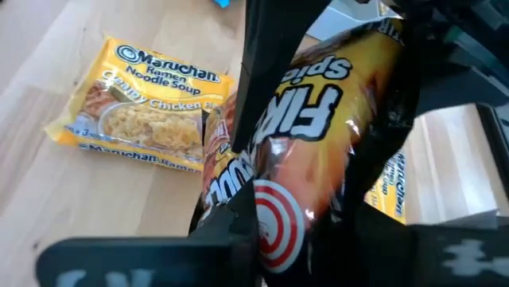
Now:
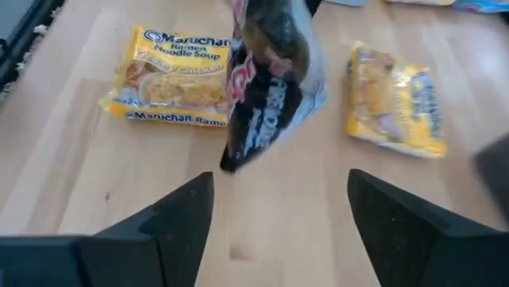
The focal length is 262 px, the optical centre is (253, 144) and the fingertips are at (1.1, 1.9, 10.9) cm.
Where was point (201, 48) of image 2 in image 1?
[181, 78]
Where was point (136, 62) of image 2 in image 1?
[101, 84]
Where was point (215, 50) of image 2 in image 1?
[195, 83]
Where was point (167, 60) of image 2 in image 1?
[138, 88]
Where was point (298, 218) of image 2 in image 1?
out of view
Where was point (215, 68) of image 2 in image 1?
[193, 106]
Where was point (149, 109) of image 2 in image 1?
[107, 144]
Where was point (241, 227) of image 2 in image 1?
out of view
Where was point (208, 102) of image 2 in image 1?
[179, 147]
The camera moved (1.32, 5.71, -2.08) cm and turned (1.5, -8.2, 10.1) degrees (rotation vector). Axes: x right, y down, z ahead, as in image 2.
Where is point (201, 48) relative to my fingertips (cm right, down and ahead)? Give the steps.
Match in image 1: (181, 78)
Lens distortion: small
Corrected for the turn = (181, 78) rotated by (-1.5, 8.2, -10.1) degrees = (211, 97)
Shift in y = 97 - 48 = 49 px
Pixels from centre = 97 - 144 = -47 px
Depth = (focal length · move down - pixels from centre · move ahead) / shift = (262 · 5.71 - (-47) · (-2.08)) / 49 = (1496.02 - 97.76) / 49 = 1398.26 / 49 = 28.5 cm
Right of the camera = (x - centre x) · depth / focal length = (201 - 253) · 28.5 / 262 = -5.7 cm
Down from the camera = (y - centre y) · depth / focal length = (48 - 144) · 28.5 / 262 = -10.4 cm
Offset = (right, down, depth) - fingertips = (-5.7, -10.4, 28.5) - (1.1, 1.9, 10.9) = (-6.8, -12.3, 17.6) cm
If I closed now, would that point be between the fingertips? no
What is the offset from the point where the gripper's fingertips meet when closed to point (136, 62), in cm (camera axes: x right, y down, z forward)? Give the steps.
Match in image 1: (101, 84)
Lens distortion: small
Corrected for the turn = (101, 84) rotated by (-1.5, 8.2, -10.1) degrees = (141, 117)
Shift in y = 117 - 62 = 55 px
Pixels from centre = 117 - 144 = -27 px
Depth = (focal length · move down - pixels from centre · move ahead) / shift = (262 · 5.71 - (-27) · (-2.08)) / 55 = (1496.02 - 56.16) / 55 = 1439.86 / 55 = 26.2 cm
Right of the camera = (x - centre x) · depth / focal length = (136 - 253) · 26.2 / 262 = -11.7 cm
Down from the camera = (y - centre y) · depth / focal length = (62 - 144) · 26.2 / 262 = -8.2 cm
Offset = (right, down, depth) - fingertips = (-11.7, -8.2, 26.2) - (1.1, 1.9, 10.9) = (-12.8, -10.1, 15.3) cm
If I closed now, would that point be between the fingertips? no
